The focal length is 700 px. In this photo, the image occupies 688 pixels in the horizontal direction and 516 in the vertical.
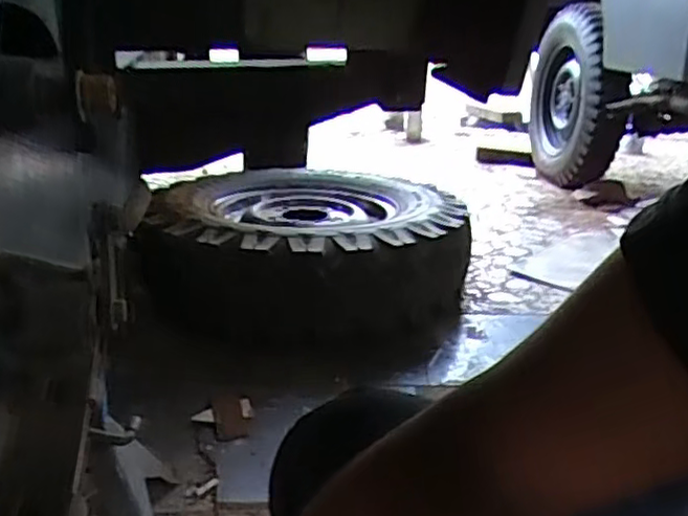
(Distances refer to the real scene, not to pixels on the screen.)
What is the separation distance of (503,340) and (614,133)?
1154 millimetres

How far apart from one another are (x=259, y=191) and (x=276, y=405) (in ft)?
2.195

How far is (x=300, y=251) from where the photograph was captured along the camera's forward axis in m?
1.238

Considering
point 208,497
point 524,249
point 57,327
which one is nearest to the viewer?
point 57,327

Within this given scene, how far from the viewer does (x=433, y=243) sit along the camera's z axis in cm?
139.3

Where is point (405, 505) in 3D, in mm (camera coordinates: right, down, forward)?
(26, 103, 290)

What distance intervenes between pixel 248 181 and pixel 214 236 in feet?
1.465

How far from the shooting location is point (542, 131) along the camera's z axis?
2503 mm

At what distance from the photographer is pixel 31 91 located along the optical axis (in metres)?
0.350

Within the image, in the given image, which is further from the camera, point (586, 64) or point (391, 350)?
point (586, 64)

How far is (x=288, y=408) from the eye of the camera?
1.116 meters

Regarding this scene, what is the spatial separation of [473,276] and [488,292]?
67mm

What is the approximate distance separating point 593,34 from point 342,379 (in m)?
1.614

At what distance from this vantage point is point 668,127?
7.475 ft

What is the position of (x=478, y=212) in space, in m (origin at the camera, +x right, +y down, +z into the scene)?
(0.414, -0.139, 2.152)

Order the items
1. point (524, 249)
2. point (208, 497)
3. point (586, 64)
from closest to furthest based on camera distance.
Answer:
point (208, 497) < point (524, 249) < point (586, 64)

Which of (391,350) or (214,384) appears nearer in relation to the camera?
(214,384)

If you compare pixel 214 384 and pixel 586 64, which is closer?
pixel 214 384

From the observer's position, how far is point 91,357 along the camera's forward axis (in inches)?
25.39

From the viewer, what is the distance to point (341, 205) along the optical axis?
5.289ft

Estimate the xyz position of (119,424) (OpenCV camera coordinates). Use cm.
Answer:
(-27.6, 20.5, 85.5)

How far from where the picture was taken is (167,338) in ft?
3.971

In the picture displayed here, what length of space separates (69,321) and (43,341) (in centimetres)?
2.8
